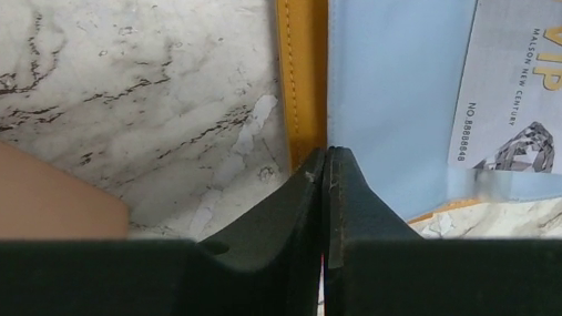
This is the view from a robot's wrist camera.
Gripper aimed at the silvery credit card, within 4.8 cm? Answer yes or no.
no
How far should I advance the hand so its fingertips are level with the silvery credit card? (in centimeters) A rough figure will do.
approximately 4 cm
